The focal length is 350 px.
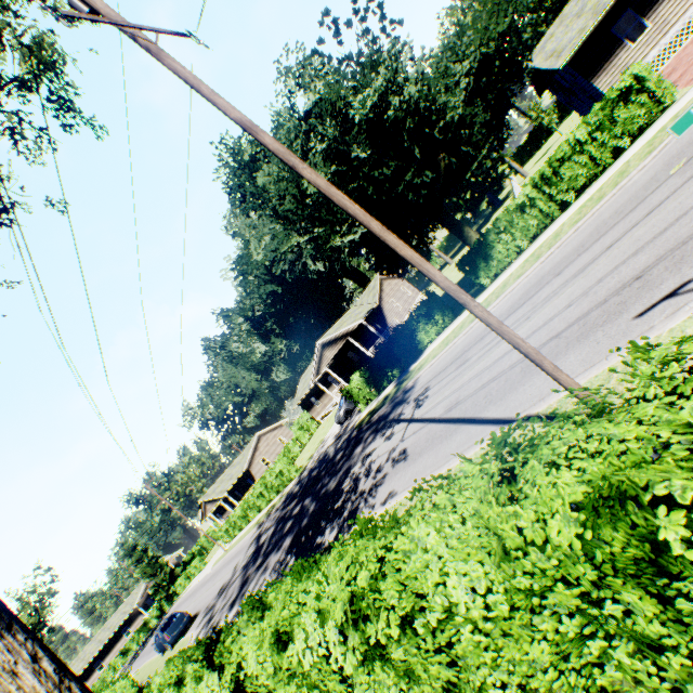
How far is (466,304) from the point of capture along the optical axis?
16.1ft

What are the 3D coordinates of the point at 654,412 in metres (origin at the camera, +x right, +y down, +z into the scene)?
(1.94, 0.41, 2.18)

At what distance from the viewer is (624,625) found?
7.89 ft

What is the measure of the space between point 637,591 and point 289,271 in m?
15.5

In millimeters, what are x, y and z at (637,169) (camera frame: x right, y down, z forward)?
(9361, -5700, 11156)

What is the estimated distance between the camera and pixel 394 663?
12.3 ft

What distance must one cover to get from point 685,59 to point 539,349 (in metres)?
18.9

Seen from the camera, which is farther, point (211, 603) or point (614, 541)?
point (211, 603)

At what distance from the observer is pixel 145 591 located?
202ft

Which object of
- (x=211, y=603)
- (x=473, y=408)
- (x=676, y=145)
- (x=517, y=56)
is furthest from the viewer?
(x=211, y=603)

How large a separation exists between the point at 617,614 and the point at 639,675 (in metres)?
0.48

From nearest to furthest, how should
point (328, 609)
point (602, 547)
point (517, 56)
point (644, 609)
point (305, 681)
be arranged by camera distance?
1. point (602, 547)
2. point (644, 609)
3. point (328, 609)
4. point (305, 681)
5. point (517, 56)

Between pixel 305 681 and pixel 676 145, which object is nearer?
pixel 305 681

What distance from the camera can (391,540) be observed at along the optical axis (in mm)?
3861

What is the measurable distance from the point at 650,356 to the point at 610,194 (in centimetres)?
1260

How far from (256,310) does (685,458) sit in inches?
2338

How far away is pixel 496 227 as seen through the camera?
16766 mm

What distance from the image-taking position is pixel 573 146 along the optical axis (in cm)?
1441

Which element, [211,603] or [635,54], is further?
[211,603]

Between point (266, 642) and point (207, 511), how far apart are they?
5501 cm

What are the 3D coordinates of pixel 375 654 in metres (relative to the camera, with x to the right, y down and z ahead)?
(0.31, 3.37, 3.79)

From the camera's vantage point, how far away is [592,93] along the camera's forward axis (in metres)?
21.4

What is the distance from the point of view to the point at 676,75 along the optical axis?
1552 cm
